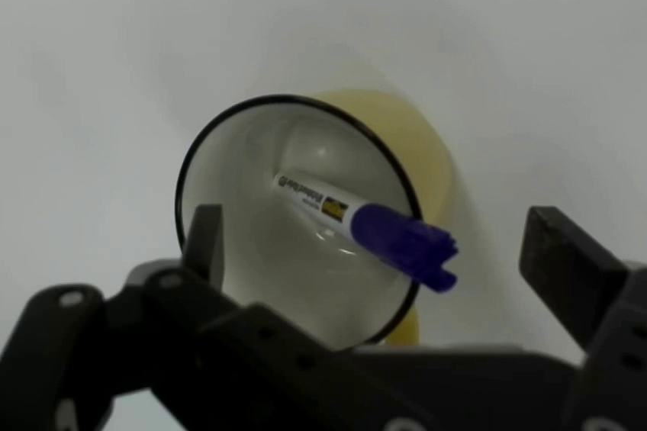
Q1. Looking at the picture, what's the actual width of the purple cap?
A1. ~1.5cm.

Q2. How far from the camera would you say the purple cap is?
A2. ~16.1cm.

